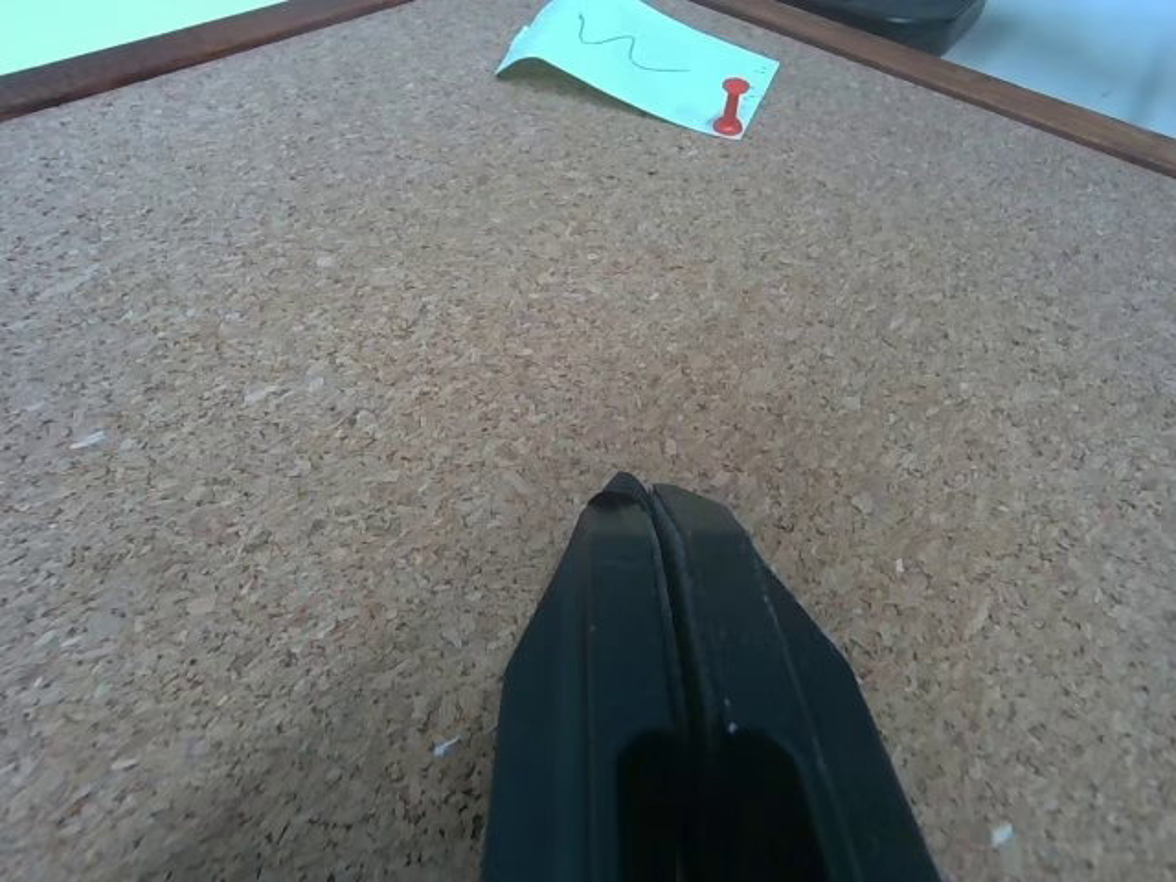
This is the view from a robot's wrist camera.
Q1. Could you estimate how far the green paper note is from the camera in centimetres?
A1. 21.5

